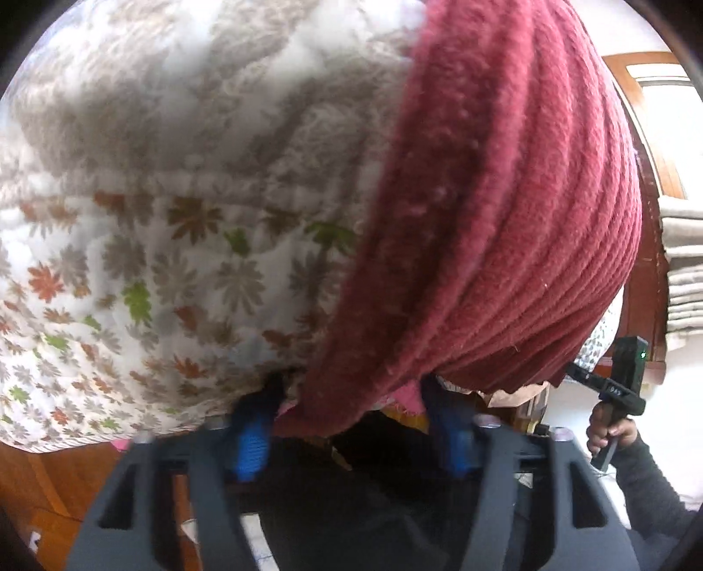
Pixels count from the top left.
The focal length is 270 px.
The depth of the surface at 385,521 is 23.1 centimeters.
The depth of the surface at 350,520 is 23.9 centimeters.
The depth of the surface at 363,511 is 25.4 centimeters.
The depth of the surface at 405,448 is 40.8 centimeters.
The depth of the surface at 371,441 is 45.3 centimeters.
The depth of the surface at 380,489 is 29.6 centimeters.
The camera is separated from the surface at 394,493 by 28.3 centimeters.
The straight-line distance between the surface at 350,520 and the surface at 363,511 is 2.1 centimeters.
